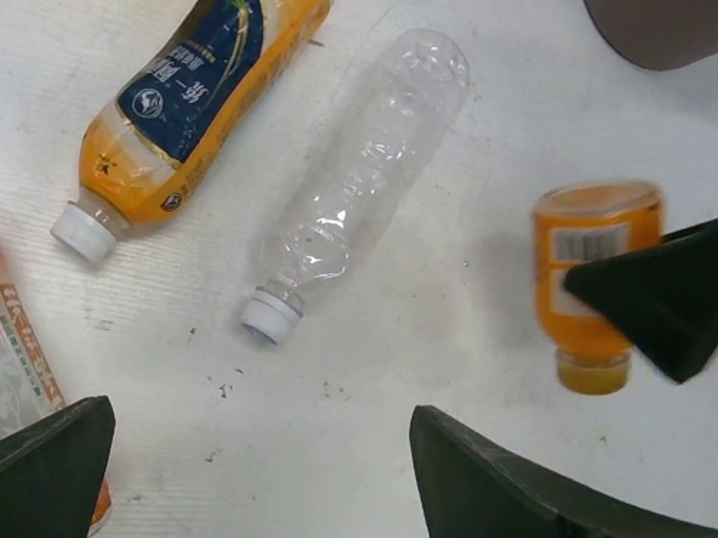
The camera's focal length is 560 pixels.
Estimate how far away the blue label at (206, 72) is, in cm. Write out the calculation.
Real size ≈ 4.0 cm
Endpoints: (168, 45), (232, 91)
Size in the image = sqrt((232 - 168)^2 + (91 - 45)^2) = 79 px
Depth = focal length * real size / size in the image = 560 * 4.0 / 79 = 28.4 cm
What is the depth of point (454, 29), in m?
0.402
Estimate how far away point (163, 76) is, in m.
0.288
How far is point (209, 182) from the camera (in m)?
0.350
